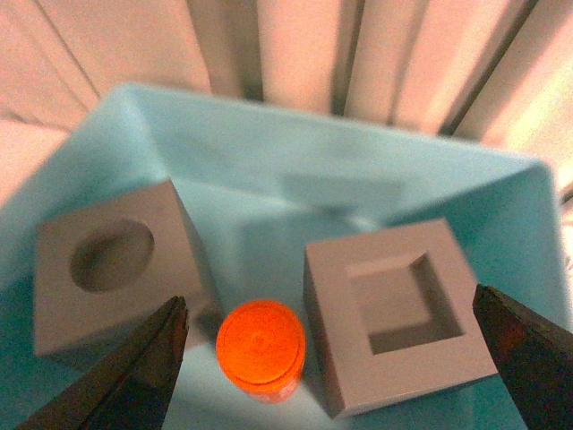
more remote of the round-recess cube at <111, 264> and the orange cylinder at <260, 348> ... round-recess cube
the orange cylinder at <260, 348> width estimate (centimeters) ... 4.6
the square-recess cube at <396, 308> z-depth (centimeters) ... 19.6
